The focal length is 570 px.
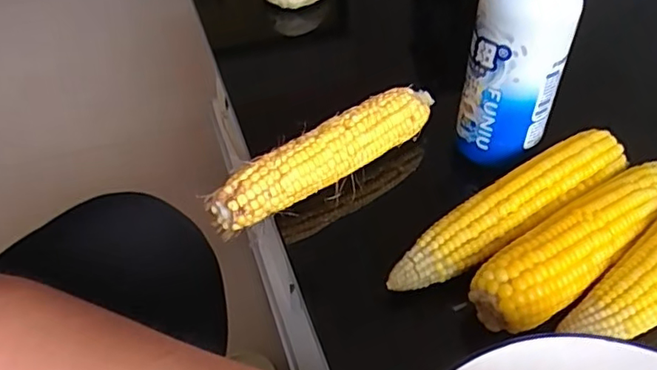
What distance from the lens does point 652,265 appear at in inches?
13.05

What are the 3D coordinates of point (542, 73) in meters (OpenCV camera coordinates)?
(0.145, -0.076, 0.387)

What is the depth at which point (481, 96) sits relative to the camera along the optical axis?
414mm

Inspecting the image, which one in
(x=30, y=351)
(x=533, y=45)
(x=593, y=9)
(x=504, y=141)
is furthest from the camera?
(x=593, y=9)

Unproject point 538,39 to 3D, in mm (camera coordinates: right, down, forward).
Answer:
(136, -94, 370)

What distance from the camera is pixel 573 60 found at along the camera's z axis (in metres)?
2.144

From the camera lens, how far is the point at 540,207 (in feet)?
1.228

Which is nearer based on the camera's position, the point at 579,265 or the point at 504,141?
the point at 579,265

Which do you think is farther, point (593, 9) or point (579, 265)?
point (593, 9)

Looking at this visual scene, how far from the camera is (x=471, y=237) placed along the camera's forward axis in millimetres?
359

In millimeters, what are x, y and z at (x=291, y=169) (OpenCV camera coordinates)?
(-26, -11, 403)

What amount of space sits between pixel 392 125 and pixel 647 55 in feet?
6.592

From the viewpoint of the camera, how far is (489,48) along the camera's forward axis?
0.386 metres

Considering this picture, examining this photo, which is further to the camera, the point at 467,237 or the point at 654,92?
the point at 654,92

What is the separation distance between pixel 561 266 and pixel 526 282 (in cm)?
2.5

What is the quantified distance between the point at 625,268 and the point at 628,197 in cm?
5.7

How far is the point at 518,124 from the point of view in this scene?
1.370ft

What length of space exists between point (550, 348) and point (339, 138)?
8.49 inches

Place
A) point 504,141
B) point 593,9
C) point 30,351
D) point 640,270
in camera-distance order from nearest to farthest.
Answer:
1. point 30,351
2. point 640,270
3. point 504,141
4. point 593,9

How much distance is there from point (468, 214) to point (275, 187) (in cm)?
13.1

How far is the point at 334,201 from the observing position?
437 mm

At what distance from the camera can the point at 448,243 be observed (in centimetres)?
35.7

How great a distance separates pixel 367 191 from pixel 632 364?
24.3cm
